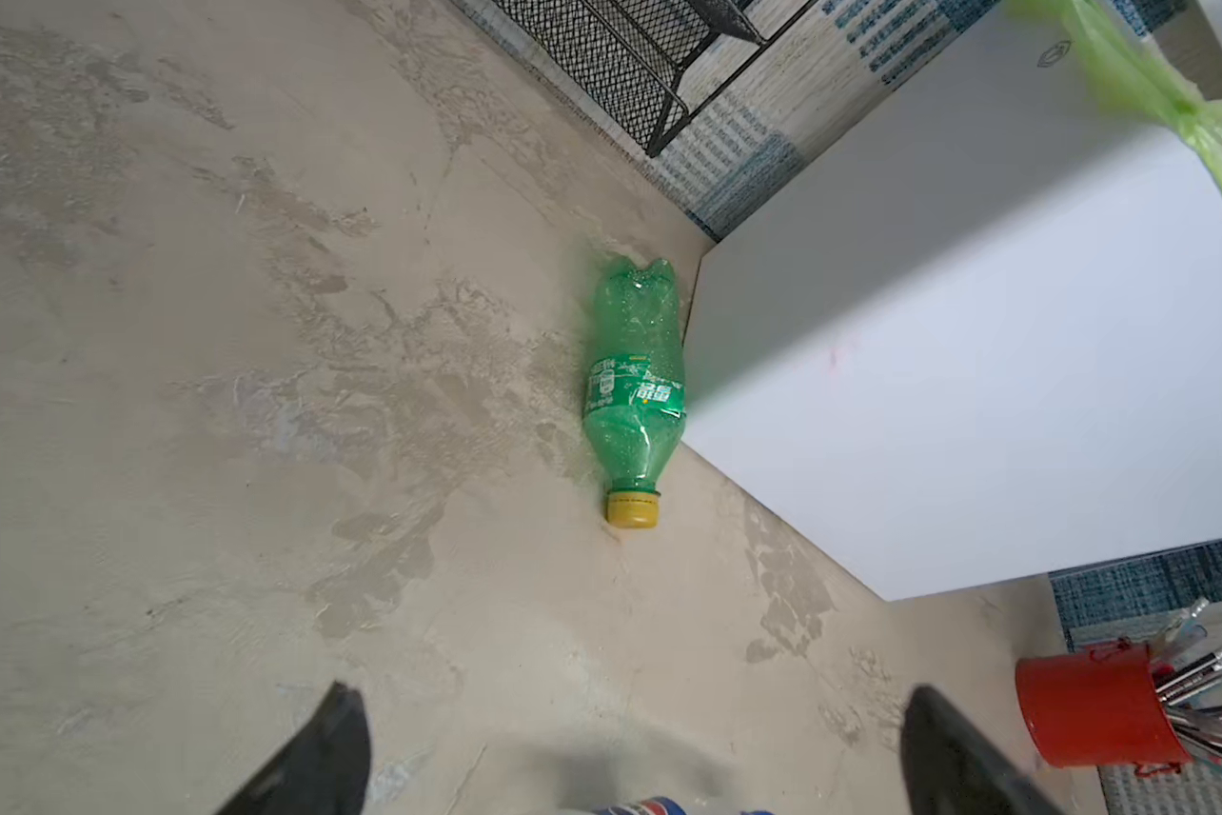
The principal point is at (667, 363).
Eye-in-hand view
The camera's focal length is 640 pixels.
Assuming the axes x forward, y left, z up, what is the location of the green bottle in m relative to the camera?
(0.376, 0.003, -0.033)
